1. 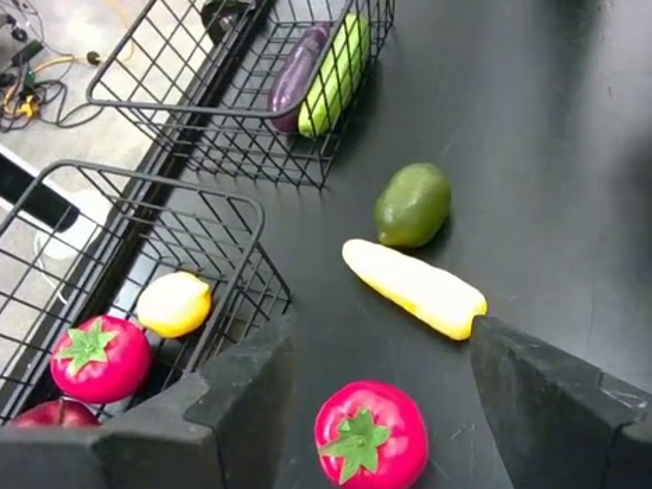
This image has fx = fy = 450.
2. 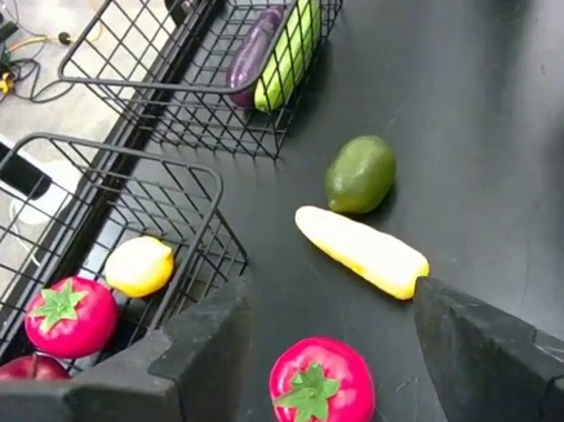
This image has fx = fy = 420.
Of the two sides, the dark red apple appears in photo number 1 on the left.
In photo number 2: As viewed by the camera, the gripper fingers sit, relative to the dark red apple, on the right.
